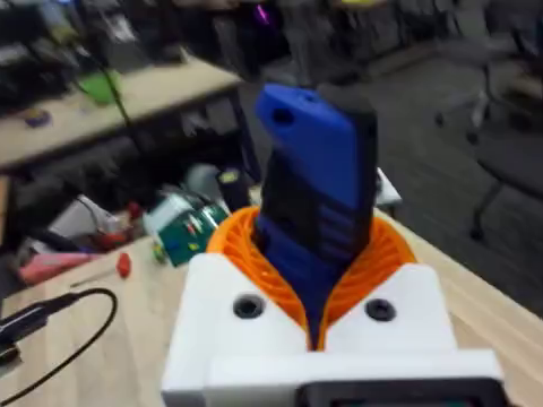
Question: For this image, determine the depth of pixel (506, 23). Reply in plain English.
Answer: 2.60 m or so.

Question: I'd like the distance from the camera to pixel (28, 339). Reply in plain English.
Answer: Looks like 0.79 m.

Question: How far into the scene is pixel (503, 50), counting from the camera? Reply in plain English.
Answer: Close to 2.64 m.

Question: Distance of pixel (407, 129) from the lens? Reply in plain English.
Answer: Pixel (407, 129) sits about 3.19 m away.

Question: Which is closer to the camera if you compare pixel (93, 91) and pixel (34, 25)? Reply in plain English.
Answer: I'd say pixel (93, 91).

Question: Please estimate how far pixel (407, 129) lies from pixel (93, 91). Reply in plain English.
Answer: About 2.22 m apart.

Question: From this vantage point, how far off is pixel (339, 26)? Reply in plain English.
Answer: Around 4.73 m.

